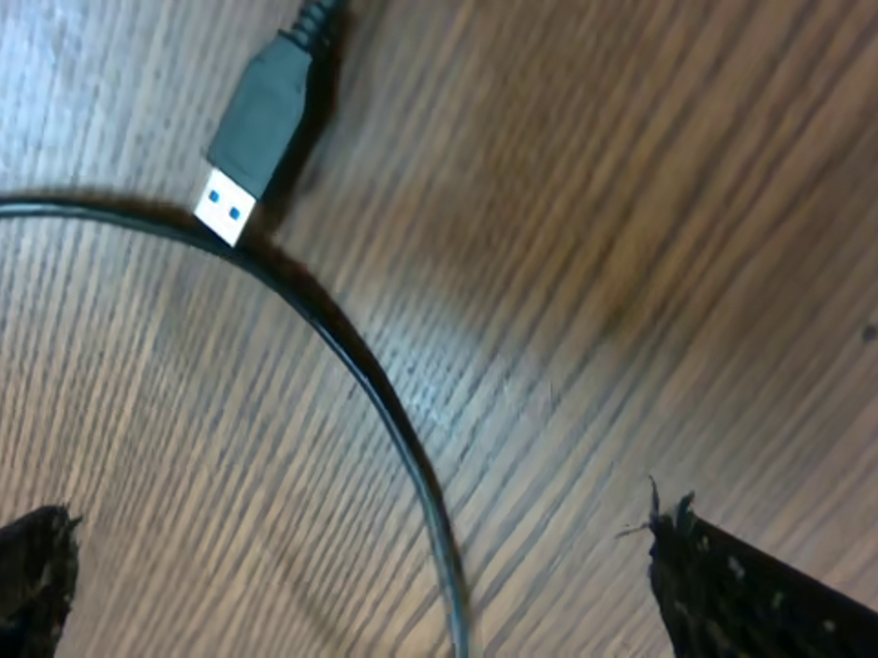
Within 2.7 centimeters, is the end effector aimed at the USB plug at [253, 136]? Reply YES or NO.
NO
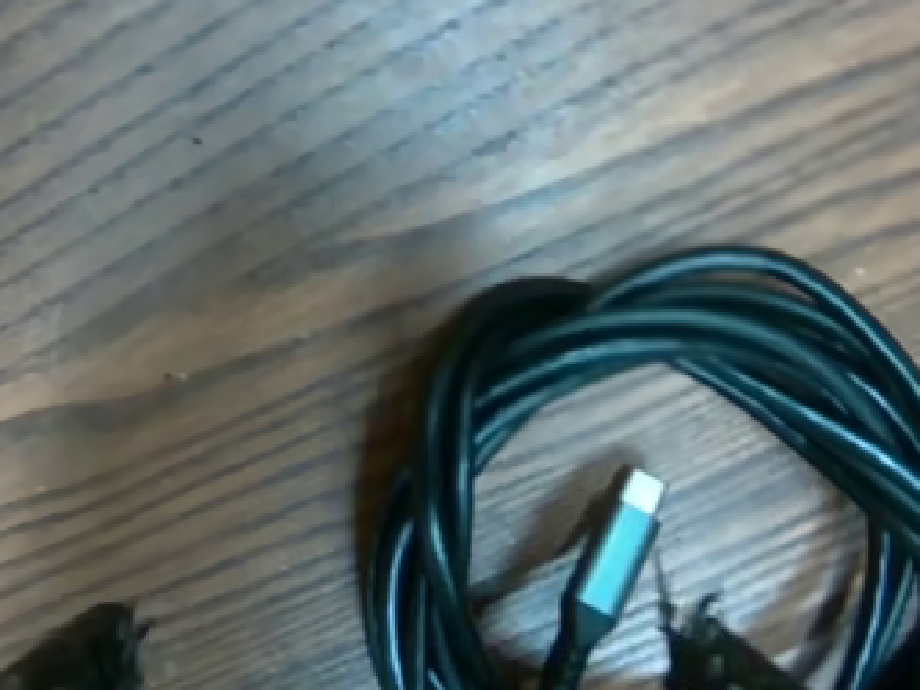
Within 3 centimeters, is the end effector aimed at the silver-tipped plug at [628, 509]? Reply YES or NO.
NO
